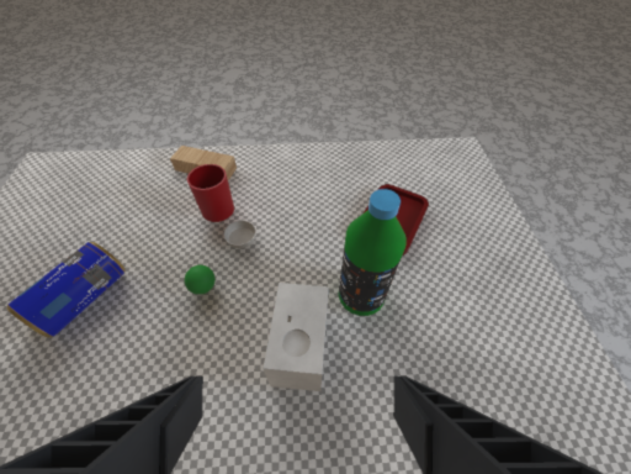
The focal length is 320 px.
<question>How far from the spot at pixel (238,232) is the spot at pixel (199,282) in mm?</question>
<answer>123</answer>
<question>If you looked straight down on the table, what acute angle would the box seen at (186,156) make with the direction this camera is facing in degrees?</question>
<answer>73</answer>
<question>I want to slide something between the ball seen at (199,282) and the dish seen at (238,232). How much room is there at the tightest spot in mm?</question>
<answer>53</answer>
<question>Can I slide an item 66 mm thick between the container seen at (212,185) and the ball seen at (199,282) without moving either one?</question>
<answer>yep</answer>
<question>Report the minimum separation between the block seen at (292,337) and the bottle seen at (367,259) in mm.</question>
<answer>25</answer>
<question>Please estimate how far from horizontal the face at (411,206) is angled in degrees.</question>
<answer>1</answer>
